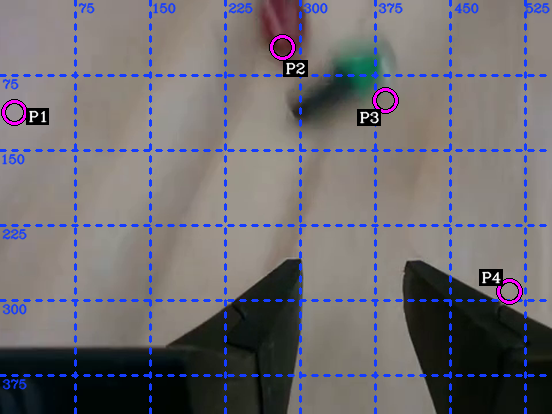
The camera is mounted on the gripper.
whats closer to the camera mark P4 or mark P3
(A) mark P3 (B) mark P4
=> B
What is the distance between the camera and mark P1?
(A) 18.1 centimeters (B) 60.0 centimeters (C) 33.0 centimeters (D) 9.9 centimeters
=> A
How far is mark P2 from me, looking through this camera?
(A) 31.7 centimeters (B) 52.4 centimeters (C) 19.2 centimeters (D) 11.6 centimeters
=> C
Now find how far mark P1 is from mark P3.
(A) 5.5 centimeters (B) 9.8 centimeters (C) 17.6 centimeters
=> C
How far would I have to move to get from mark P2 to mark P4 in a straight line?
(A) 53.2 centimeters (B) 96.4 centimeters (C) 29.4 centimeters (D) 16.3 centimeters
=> D
